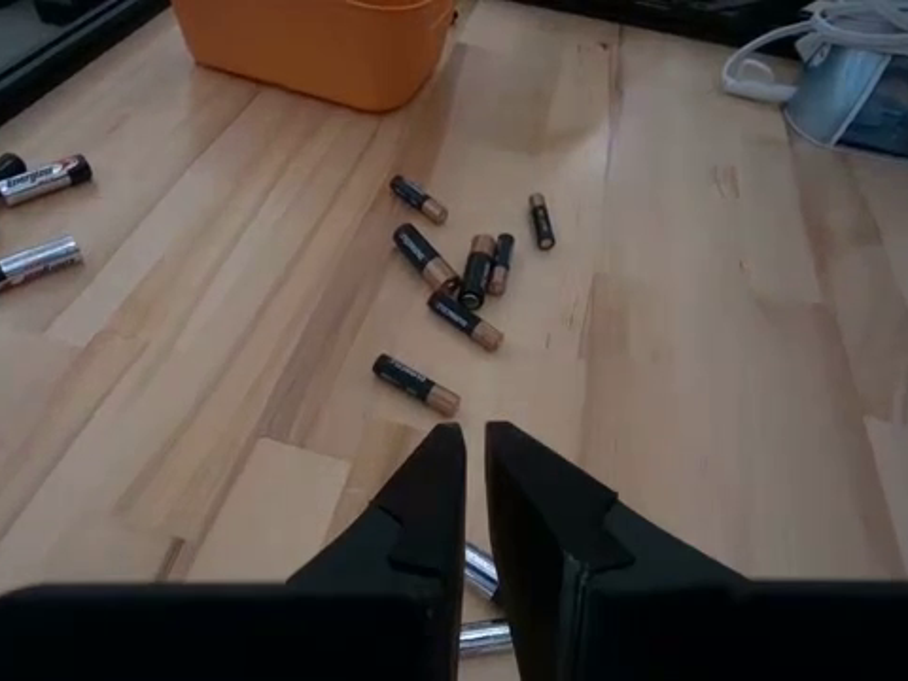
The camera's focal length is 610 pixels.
The arm's lateral step to align the jaws with the small orange plastic bin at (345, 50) is 0.054m to the left.
To be in line with the battery at (4, 273), the fingertips should slide 0.210m to the left.
From the viewpoint of this photo, the battery at (4, 273) is 0.298m away.
